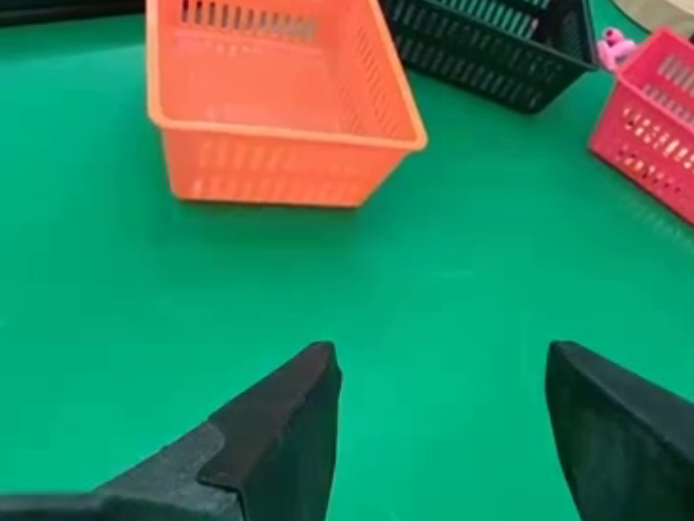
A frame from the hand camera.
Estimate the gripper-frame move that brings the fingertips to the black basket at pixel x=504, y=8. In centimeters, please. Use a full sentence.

Move the gripper 7.6 centimetres right, 8.0 centimetres up and 39.3 centimetres forward.

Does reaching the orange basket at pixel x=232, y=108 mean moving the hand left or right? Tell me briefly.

Hmm, left.

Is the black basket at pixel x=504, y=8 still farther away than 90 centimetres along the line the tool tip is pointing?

no

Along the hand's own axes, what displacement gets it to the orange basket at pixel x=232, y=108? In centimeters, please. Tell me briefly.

Move 9.2 centimetres left, 2.3 centimetres up and 23.5 centimetres forward.

